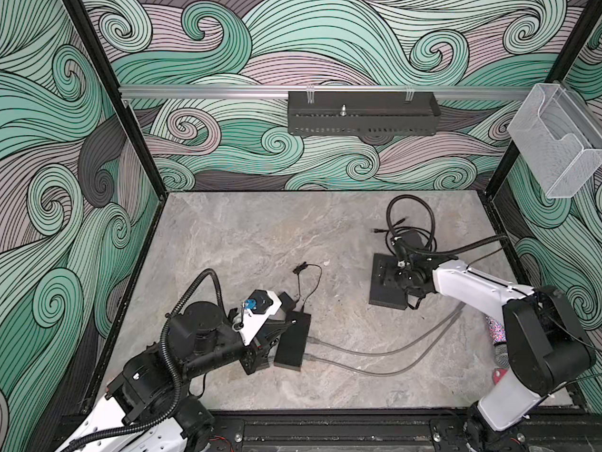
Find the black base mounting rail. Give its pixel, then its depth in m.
(233, 436), 0.746 m
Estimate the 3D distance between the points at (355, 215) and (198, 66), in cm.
65.8
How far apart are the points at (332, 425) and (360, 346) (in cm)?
19.4
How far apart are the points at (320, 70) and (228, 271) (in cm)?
63.5
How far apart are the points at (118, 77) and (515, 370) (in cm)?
113.4
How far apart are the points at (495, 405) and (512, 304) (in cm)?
24.7
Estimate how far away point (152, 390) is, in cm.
46.7
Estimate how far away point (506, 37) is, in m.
0.89
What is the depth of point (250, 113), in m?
1.06
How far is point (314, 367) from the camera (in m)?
0.85
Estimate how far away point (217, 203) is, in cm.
122.1
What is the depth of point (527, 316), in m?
0.47
